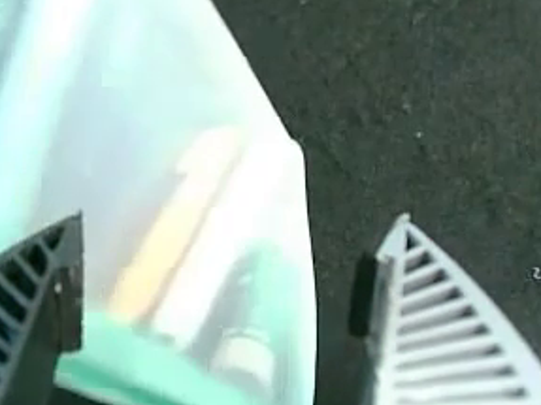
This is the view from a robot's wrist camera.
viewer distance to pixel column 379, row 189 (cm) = 35.1
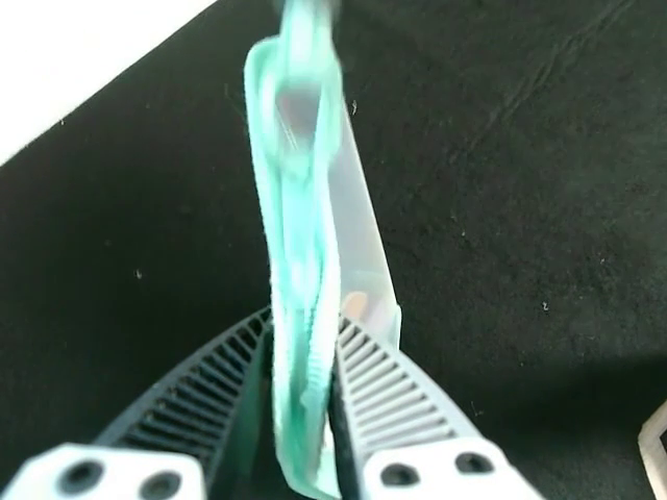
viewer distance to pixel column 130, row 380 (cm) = 33.6
